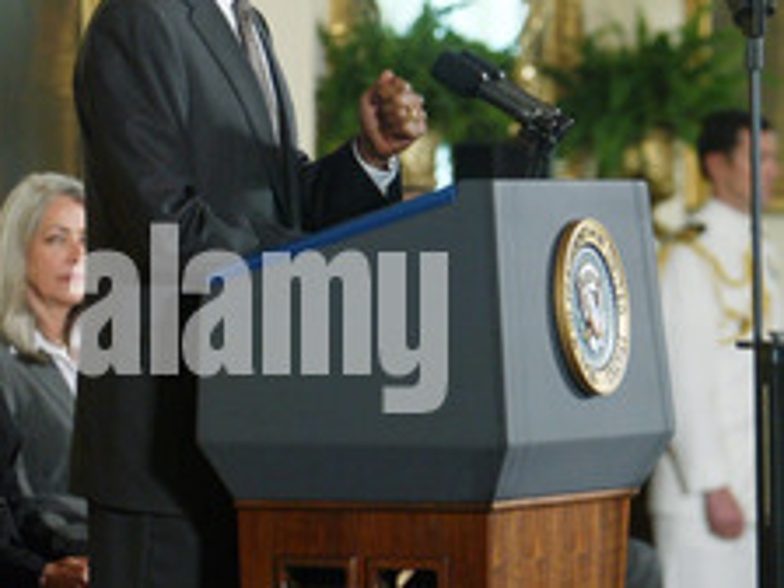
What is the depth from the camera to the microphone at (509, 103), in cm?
748.8
